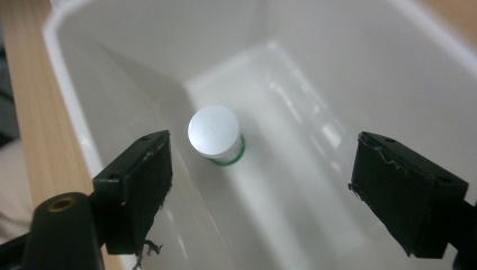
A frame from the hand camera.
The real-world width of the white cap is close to 4.3 centimetres.
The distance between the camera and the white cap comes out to 20.0 centimetres.
